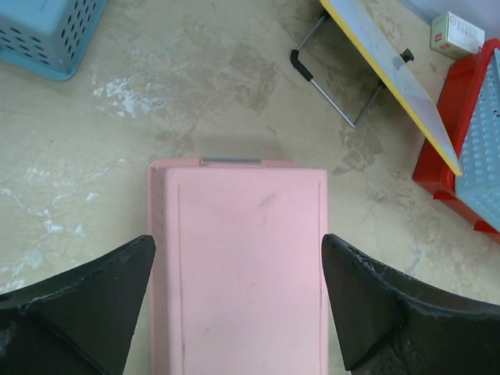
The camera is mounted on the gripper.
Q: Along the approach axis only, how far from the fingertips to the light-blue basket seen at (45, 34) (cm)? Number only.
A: 18.2
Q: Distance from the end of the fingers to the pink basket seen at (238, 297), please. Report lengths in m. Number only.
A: 0.191
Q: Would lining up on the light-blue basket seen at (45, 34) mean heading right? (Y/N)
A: N
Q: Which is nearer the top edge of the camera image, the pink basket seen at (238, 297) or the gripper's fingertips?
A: the gripper's fingertips
